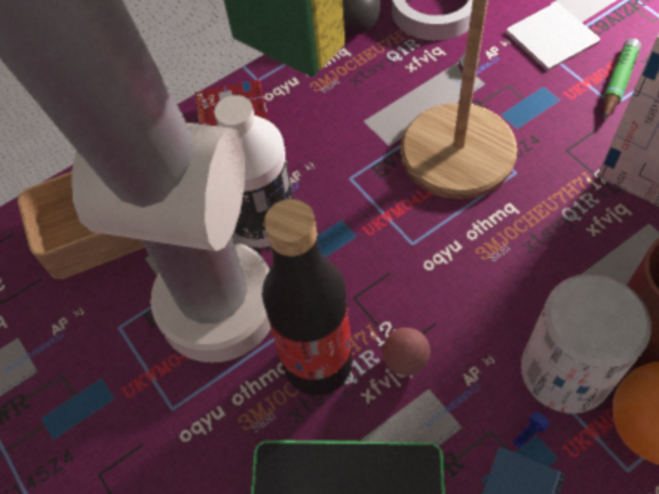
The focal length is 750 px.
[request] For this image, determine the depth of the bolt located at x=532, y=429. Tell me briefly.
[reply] Close to 595 millimeters.
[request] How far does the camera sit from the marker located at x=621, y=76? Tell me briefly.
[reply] About 765 millimeters from the camera.
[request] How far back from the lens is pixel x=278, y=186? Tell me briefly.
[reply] Around 645 millimeters.
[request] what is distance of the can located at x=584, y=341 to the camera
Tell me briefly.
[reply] The depth is 525 millimeters.
